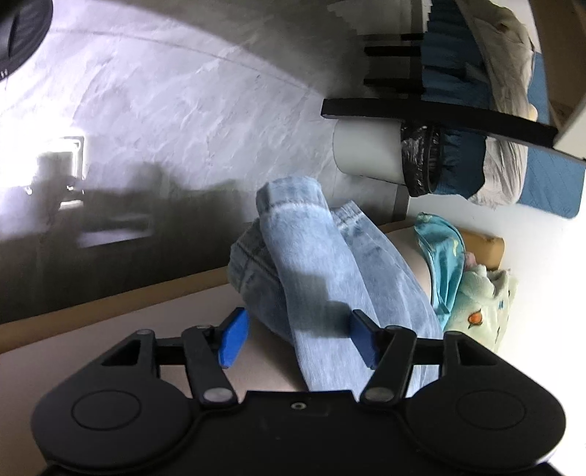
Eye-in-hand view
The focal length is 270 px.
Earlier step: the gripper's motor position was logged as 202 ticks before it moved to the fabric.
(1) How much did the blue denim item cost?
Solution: Can't tell from the photo.
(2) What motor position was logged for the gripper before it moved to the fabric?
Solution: The logged motor position was 202 ticks.
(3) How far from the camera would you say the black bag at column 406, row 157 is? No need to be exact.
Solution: 57 centimetres
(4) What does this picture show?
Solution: A gripper with blue-tipped fingers is over a piece of blue denim on a pale surface, with a grey floor and a rack of folded fabrics beyond it.
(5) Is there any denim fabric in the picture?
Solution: Yes, there is.
